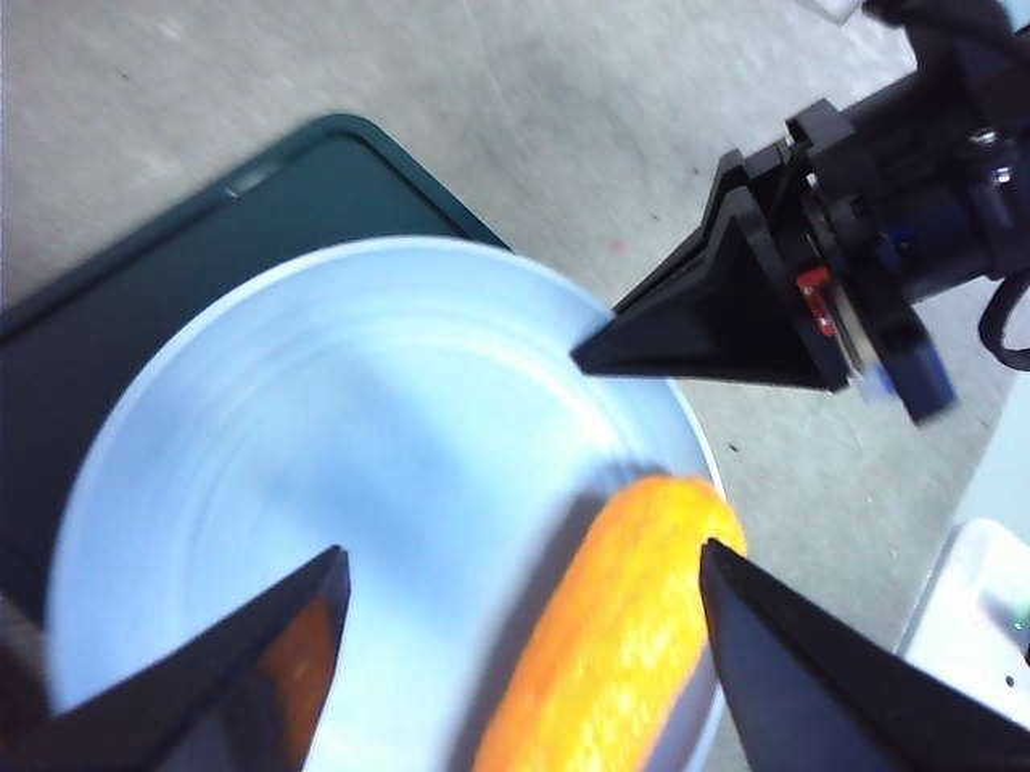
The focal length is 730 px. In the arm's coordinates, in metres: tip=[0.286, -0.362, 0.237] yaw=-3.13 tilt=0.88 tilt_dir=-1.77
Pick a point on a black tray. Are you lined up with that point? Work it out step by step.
Black tray: at (338, 180)
Going straight down, the gripper lands at: (424, 671)
Gap right in the picture ~ -0.056 m
Gap up in the picture ~ 0.251 m
Picture right, in the arm's axes = (cos(yaw), sin(yaw)) = (cos(-3.13), sin(-3.13)) = (-1.000, -0.012)
Picture up, in the arm's axes = (-sin(yaw), cos(yaw)) = (0.012, -1.000)
Move = gap right * picture right + gap up * picture up = -0.056 * (-1.000, -0.012) + 0.251 * (0.012, -1.000) = (0.059, -0.250) m
New position = tip + move = (0.286, -0.362) + (0.059, -0.250) = (0.345, -0.612) m
Length of the move = sqrt(0.059**2 + (-0.250)**2) = 0.257 m
Lined up (within 0.02 m)? 0.257 >= 0.02, so no
